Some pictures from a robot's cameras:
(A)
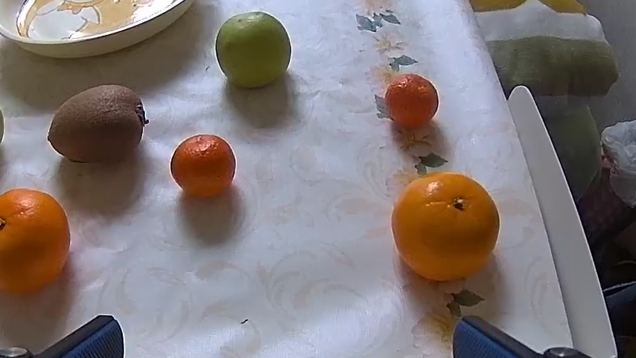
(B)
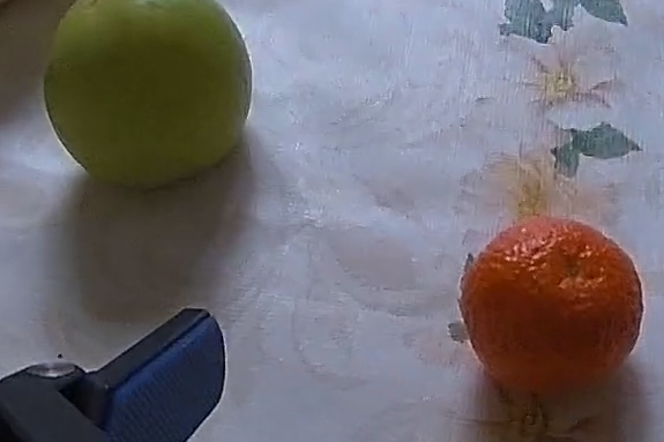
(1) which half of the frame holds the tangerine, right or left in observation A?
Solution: left
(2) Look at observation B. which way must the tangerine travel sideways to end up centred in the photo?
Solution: left
